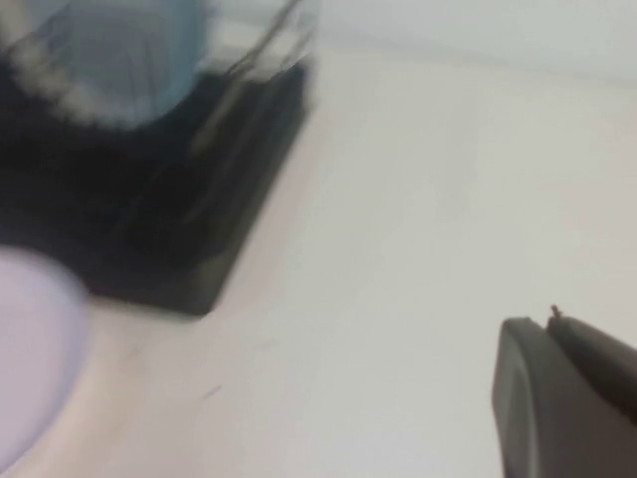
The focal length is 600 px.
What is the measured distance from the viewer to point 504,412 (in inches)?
4.37

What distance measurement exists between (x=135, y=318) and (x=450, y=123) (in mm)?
385

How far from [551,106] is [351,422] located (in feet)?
1.563

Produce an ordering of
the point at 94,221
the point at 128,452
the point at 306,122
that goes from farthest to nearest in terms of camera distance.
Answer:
the point at 306,122 > the point at 94,221 > the point at 128,452

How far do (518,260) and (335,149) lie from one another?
20.1 centimetres

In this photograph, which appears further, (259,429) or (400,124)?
(400,124)

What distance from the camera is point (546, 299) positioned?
441 millimetres

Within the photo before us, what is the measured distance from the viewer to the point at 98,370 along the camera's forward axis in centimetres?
37.1

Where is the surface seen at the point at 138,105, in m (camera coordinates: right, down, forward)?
(-0.136, -0.112, 0.479)

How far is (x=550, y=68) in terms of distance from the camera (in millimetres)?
744

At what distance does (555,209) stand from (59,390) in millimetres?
414

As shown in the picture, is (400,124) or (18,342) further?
(400,124)

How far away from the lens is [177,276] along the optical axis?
0.385 m

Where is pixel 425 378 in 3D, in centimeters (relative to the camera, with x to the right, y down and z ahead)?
(7.3, 8.4, 38.1)

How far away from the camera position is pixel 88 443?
1.094 ft

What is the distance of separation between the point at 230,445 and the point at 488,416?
0.503 ft

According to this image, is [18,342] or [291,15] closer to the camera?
[18,342]

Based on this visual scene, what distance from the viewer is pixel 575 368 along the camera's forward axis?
0.089m

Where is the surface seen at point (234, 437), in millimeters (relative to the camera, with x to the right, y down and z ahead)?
(-43, 109, 342)

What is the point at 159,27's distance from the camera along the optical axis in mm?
440

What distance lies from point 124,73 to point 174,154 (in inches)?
2.79

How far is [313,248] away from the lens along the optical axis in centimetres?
46.7

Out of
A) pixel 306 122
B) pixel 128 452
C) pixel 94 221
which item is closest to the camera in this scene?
pixel 128 452
